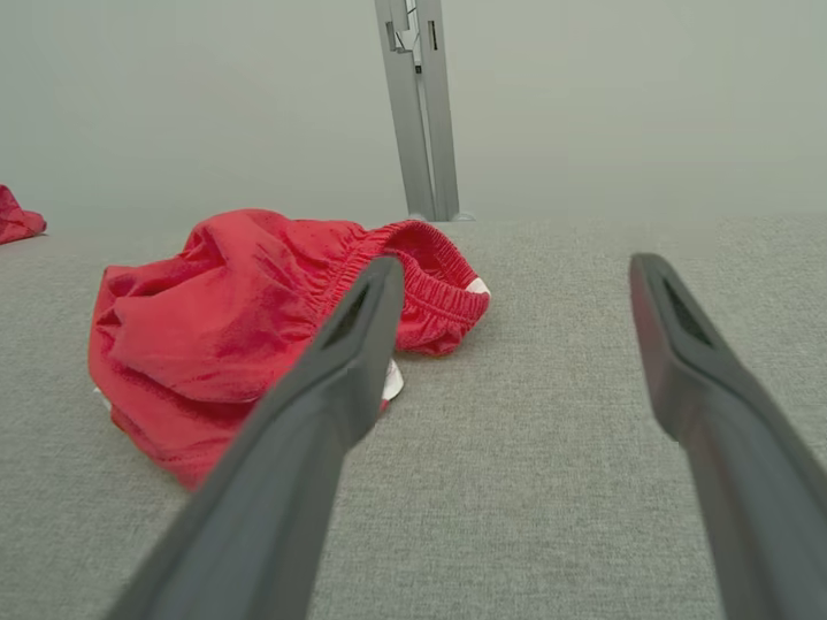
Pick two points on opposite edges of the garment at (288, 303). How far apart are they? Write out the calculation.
Physical size ≈ 18.3 cm
Edges: (108, 401), (432, 227)
Size in pixels = sqrt((432 - 108)^2 + (401 - 227)^2) = 368 px
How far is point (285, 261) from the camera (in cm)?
30.0
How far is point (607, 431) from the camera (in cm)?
26.6
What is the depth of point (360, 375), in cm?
8.4
